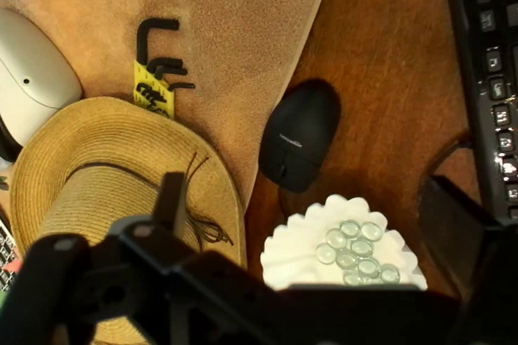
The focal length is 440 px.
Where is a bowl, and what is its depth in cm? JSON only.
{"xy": [291, 249], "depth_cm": 41.5}
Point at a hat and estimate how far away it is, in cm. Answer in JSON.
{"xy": [102, 199], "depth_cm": 41.8}
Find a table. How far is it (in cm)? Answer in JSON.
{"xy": [387, 75], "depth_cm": 35.2}
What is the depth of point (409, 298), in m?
0.094
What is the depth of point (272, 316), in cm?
7.7
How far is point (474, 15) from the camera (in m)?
0.294
